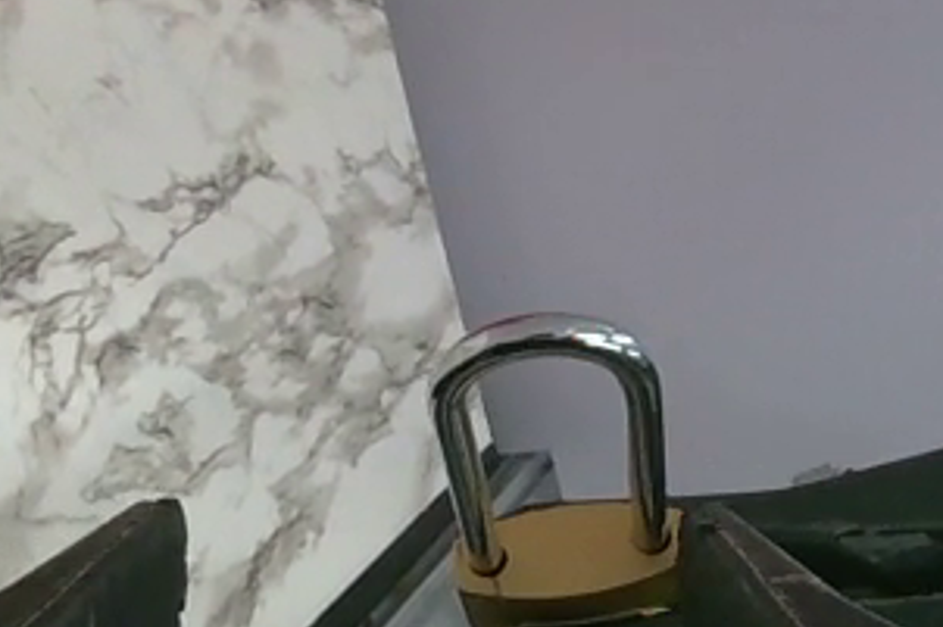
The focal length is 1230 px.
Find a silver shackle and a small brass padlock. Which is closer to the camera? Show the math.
Silver shackle: pixel (516, 338), depth ≈ 11.8 cm
Small brass padlock: pixel (566, 563), depth ≈ 15.6 cm
Depths: 11.8 < 15.6
Closer to the camera: silver shackle
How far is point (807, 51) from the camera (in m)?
0.657
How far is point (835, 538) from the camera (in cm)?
17.0
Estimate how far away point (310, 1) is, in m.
0.628
